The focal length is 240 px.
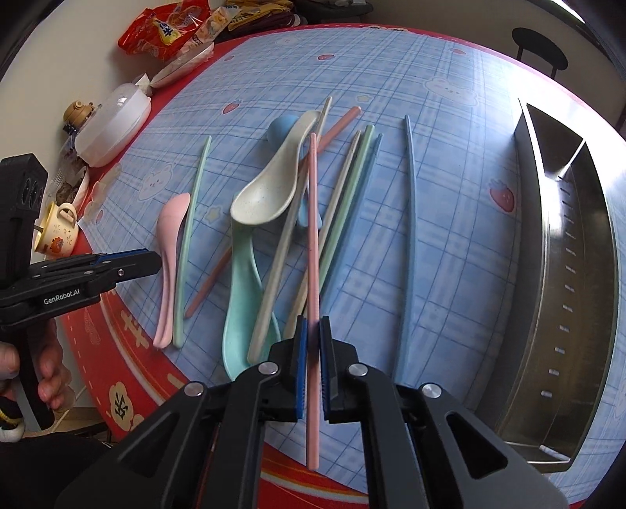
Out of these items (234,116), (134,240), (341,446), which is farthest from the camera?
(234,116)

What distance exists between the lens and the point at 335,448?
0.114 meters

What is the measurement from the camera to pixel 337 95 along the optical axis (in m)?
0.220

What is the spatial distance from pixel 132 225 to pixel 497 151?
400 millimetres

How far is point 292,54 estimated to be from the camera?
29.7 centimetres

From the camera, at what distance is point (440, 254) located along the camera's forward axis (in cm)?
14.1

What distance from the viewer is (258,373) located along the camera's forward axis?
0.076 metres

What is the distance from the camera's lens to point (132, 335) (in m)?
0.180

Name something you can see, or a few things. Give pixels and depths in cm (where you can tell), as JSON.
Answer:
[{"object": "lone spoon", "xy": [170, 250], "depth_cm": 18.3}, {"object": "pink plastic chopstick", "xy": [312, 242], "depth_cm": 14.1}, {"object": "steel divided tray", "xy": [563, 274]}]

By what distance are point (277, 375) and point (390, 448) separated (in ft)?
0.151

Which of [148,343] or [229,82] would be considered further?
[229,82]

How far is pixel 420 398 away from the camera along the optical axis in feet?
0.206

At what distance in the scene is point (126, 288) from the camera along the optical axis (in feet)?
0.658

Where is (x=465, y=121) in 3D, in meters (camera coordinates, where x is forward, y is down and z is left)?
(0.171, -0.135, -0.151)

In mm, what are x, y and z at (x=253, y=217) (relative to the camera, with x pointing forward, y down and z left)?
(140, -25, 35)

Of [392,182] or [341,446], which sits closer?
[341,446]

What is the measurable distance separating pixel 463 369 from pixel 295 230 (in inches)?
5.77

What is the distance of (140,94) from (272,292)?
52.8cm
